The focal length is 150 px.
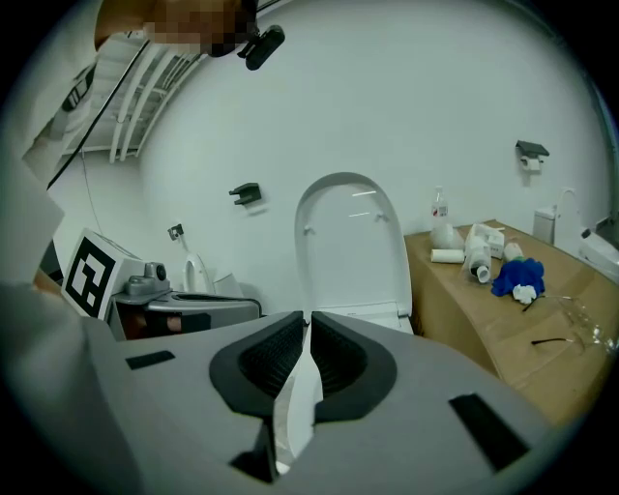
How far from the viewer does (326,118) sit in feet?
1.949

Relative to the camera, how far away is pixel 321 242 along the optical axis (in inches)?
20.64

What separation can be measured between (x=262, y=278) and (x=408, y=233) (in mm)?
982

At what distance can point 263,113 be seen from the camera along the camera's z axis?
67.5 centimetres

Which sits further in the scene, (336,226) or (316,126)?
(316,126)

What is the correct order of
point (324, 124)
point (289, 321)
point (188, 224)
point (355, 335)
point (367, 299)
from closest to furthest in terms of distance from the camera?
point (355, 335)
point (289, 321)
point (367, 299)
point (324, 124)
point (188, 224)

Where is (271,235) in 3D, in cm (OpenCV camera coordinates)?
(-22.9, -4.4, 90.3)

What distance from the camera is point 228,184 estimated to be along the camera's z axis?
0.895 meters

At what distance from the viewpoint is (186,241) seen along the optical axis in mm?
1276

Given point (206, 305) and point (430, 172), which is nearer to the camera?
point (206, 305)

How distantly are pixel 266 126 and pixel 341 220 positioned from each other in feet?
2.377

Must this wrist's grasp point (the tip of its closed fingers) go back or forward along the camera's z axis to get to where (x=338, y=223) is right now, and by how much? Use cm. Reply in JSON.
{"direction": "forward", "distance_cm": 39.2}

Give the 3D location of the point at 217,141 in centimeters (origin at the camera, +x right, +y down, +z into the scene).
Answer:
(-64.7, -72.3, 82.3)

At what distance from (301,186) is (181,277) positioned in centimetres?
200.9

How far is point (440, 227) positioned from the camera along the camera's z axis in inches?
17.22

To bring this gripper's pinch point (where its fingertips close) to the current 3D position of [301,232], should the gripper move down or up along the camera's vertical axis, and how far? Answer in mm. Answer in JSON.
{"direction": "up", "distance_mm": 89}

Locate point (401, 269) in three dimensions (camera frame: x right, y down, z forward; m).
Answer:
(0.316, 0.090, 0.435)

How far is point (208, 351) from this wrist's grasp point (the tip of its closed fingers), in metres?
0.069

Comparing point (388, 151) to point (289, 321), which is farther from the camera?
point (388, 151)

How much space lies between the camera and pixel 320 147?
65.3 centimetres

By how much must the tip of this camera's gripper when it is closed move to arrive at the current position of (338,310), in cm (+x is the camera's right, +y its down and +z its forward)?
(12.3, 20.8, 41.3)

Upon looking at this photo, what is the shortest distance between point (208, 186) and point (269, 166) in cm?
58.1

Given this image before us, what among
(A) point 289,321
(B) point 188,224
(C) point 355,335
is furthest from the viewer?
(B) point 188,224

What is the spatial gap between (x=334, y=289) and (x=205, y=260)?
4.226 feet

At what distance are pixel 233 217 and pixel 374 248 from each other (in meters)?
0.922

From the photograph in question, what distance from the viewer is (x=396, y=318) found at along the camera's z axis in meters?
0.433

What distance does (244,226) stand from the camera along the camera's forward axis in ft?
3.136
